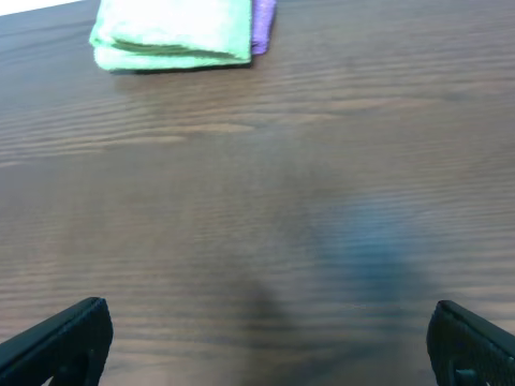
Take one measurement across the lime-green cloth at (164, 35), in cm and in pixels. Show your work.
True size ~ 15.7 cm
Edges: (91, 35), (250, 35)
Size in the image = 250 - 91 = 159 px
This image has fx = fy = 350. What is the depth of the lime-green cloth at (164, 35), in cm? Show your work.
Distance = focal length * true size / size in the image = 350 * 15.7 / 159 = 34.6 cm
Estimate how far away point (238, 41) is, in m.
0.326
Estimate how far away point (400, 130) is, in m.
0.273
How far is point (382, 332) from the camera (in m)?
0.187
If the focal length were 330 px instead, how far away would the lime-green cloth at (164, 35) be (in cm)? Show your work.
Distance = focal length * true size / size in the image = 330 * 15.7 / 159 = 32.6 cm
